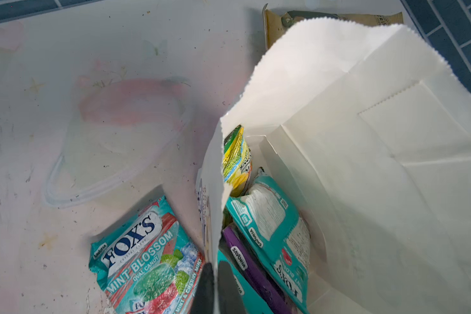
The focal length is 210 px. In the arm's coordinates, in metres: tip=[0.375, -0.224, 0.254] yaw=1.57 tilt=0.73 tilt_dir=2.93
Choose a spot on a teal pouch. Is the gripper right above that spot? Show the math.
Teal pouch: pixel (264, 212)
Where the gripper would land: (183, 224)
Offset right in the image ≈ 0.082 m
Offset up in the image ≈ 0.018 m
Image right, in the arm's axes = (cos(yaw), sin(yaw)) = (cos(1.57), sin(1.57)) = (0.001, 1.000)
Image up, in the arm's axes = (-sin(yaw), cos(yaw)) = (-1.000, 0.001)
Move = offset right × image right + offset up × image up = 0.082 × (0.001, 1.000) + 0.018 × (-1.000, 0.001) = (-0.018, 0.082) m
Goal = tip + move = (0.375, -0.224) + (-0.018, 0.082) = (0.357, -0.142) m
Length of the move = √((-0.018)² + 0.082²) = 0.084 m
Lined up (within 0.02 m)? 0.084 ≥ 0.02, so no
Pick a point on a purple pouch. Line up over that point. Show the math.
Purple pouch: pixel (249, 268)
Where the gripper would land: (183, 224)
Offset right in the image ≈ 0.063 m
Offset up in the image ≈ -0.033 m
Image right, in the arm's axes = (cos(yaw), sin(yaw)) = (cos(1.57), sin(1.57)) = (0.001, 1.000)
Image up, in the arm's axes = (-sin(yaw), cos(yaw)) = (-1.000, 0.001)
Move = offset right × image right + offset up × image up = 0.063 × (0.001, 1.000) + (-0.033) × (-1.000, 0.001) = (0.033, 0.063) m
Goal = tip + move = (0.375, -0.224) + (0.033, 0.063) = (0.408, -0.161) m
Length of the move = √(0.033² + 0.063²) = 0.071 m
Lined up to begin with (within 0.02 m)? 0.071 ≥ 0.02, so no
